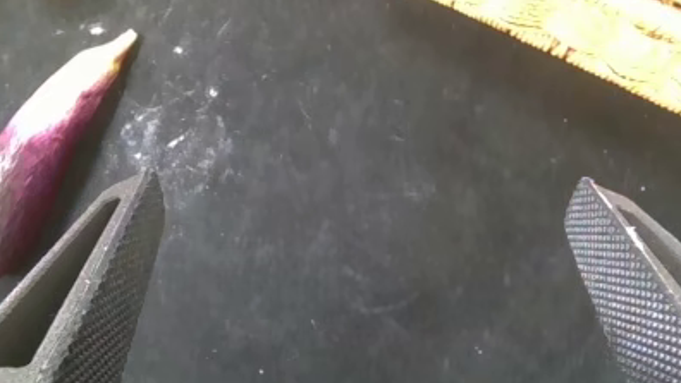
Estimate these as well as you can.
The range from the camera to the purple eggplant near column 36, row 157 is thirty-two centimetres.
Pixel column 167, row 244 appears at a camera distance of thirty-two centimetres.
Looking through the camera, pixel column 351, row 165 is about twenty-nine centimetres away.
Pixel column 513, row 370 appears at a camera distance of twenty-five centimetres.
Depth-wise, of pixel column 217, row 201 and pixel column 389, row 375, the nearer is pixel column 389, row 375.
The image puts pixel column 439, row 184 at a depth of twenty-eight centimetres.
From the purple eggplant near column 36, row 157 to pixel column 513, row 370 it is twenty-eight centimetres.
